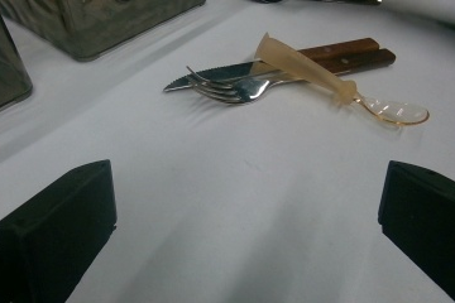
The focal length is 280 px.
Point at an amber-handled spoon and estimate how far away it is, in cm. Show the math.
Pixel: (402, 114)
Edge pixels: (258, 47), (419, 122)
Span in the image = √((419 − 258)² + (122 − 47)²) = 178 px
Actual span ≈ 13.0 cm
Distance from the camera = focal length × actual span ÷ span in the image = 280 × 13.0 ÷ 178 = 20.4 cm
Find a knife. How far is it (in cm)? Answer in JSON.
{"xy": [354, 56], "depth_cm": 23.5}
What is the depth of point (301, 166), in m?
0.164
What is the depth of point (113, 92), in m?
0.178
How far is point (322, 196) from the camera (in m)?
0.153
